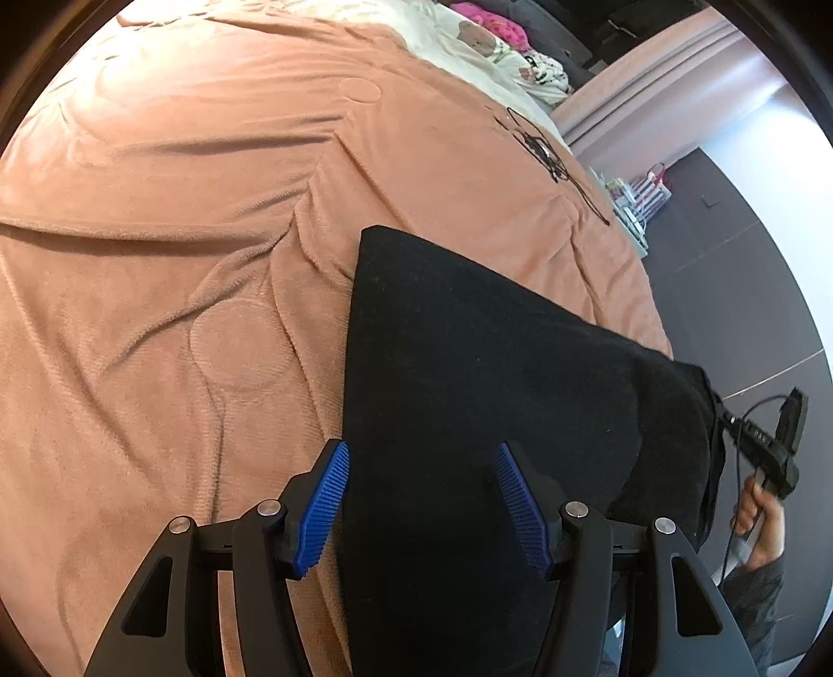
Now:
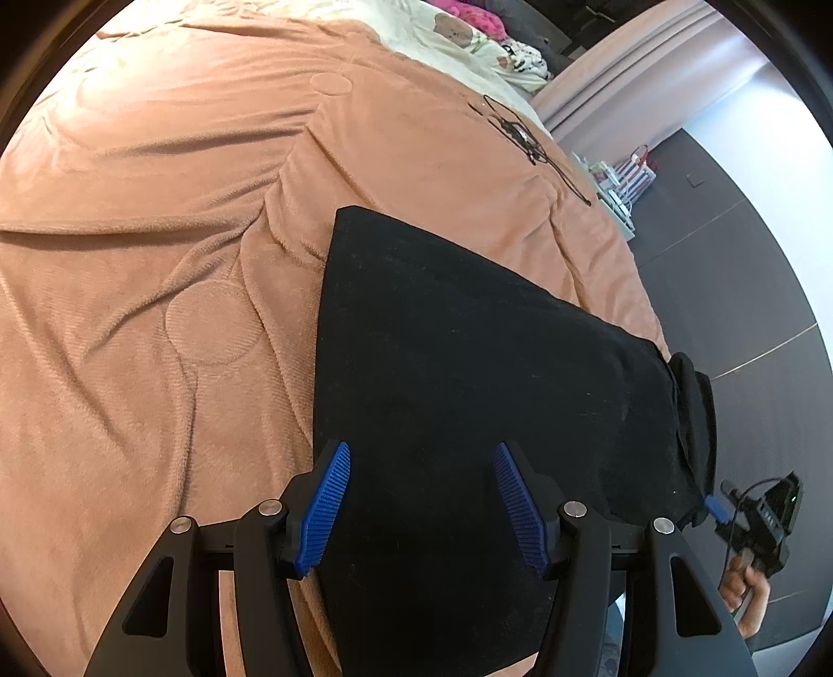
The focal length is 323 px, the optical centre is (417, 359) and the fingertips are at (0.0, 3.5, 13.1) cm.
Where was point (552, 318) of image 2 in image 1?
[571, 340]
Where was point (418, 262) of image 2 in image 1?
[444, 285]
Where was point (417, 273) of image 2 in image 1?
[442, 296]
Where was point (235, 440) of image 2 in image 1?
[268, 470]
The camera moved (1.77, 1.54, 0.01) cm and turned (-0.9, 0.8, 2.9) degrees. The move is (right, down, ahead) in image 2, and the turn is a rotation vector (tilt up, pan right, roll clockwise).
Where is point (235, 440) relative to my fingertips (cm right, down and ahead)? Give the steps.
Match in image 1: (268, 470)
Lens distortion: too large to triangulate
Depth by eye ≈ 13.7 cm
Right of the camera ≈ -9.0 cm
Down from the camera ≈ 4.0 cm
Offset = (right, down, depth) − fingertips = (-9.0, 4.0, 13.7) − (0.0, 3.5, 13.1) = (-9.0, 0.5, 0.6) cm
Between the fingers? no
